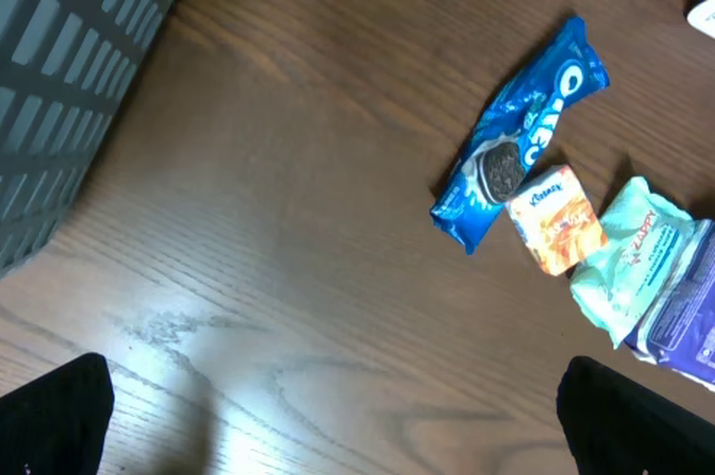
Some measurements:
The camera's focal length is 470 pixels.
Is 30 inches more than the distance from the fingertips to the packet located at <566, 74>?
yes
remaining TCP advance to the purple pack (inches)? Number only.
8
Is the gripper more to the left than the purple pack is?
yes
